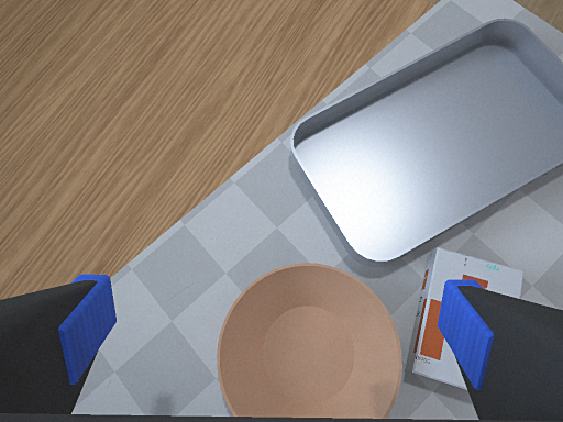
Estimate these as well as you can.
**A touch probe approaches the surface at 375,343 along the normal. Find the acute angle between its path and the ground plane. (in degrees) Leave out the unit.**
46

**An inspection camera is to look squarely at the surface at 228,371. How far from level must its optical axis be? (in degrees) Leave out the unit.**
42

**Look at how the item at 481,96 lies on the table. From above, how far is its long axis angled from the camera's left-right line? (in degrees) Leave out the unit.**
29

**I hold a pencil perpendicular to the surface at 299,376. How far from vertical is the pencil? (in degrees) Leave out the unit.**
0

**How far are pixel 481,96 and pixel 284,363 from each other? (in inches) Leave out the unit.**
8

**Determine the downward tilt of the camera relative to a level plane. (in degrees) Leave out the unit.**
72

